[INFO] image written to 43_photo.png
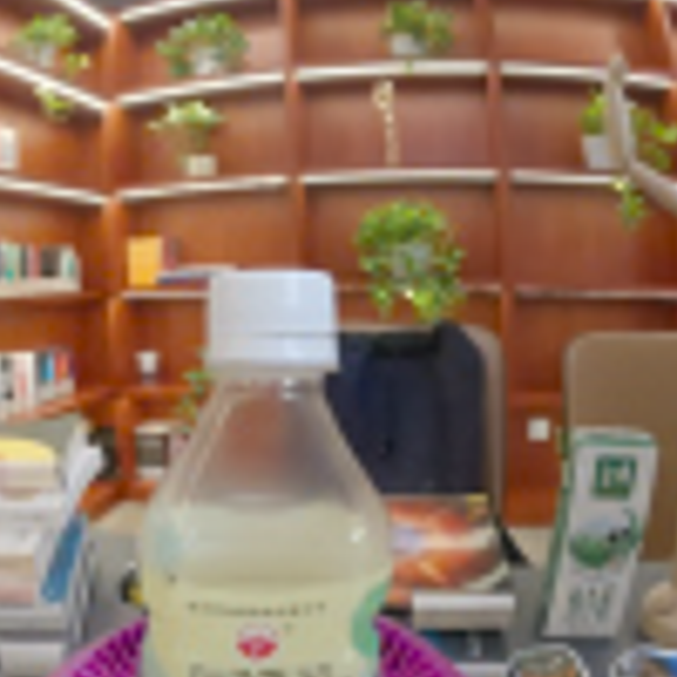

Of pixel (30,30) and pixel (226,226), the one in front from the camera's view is pixel (30,30).
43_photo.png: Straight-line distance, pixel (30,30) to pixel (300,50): one hundred twelve centimetres.
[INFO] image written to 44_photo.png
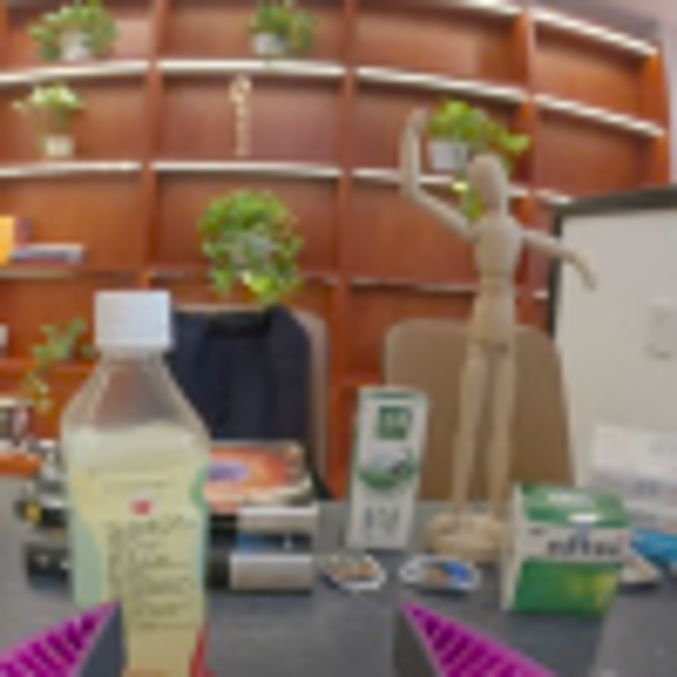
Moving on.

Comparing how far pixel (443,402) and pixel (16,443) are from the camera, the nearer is pixel (443,402).
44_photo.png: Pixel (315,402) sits one hundred six centimetres from the camera.
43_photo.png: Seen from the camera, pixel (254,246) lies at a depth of two hundred forty-nine centimetres.
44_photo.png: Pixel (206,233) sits two hundred twenty-three centimetres from the camera.
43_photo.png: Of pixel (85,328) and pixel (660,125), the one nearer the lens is pixel (660,125).
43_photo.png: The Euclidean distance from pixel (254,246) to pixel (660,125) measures one hundred eighty-four centimetres.
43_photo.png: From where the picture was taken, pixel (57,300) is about two hundred twenty-seven centimetres away.
